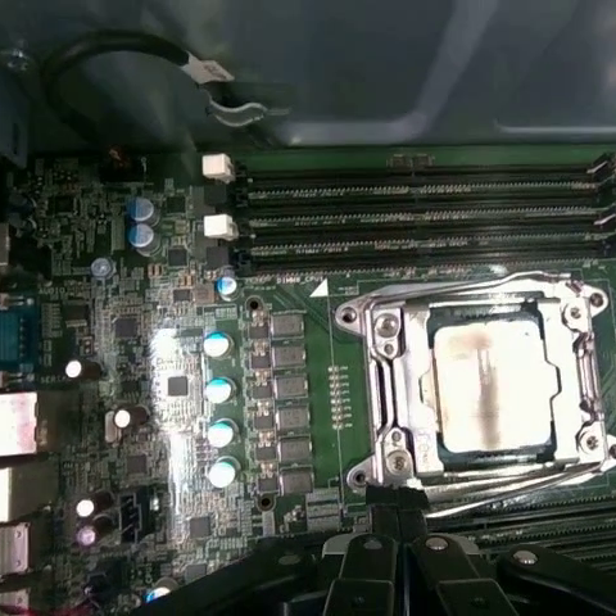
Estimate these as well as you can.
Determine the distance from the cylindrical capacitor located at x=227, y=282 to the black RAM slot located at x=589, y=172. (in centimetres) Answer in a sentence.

The estimated distance from the black RAM slot located at x=589, y=172 to the cylindrical capacitor located at x=227, y=282 is 14.4cm.

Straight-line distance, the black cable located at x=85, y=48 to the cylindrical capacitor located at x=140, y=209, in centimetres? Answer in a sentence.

The 3D distance between the black cable located at x=85, y=48 and the cylindrical capacitor located at x=140, y=209 comes to 5.8cm.

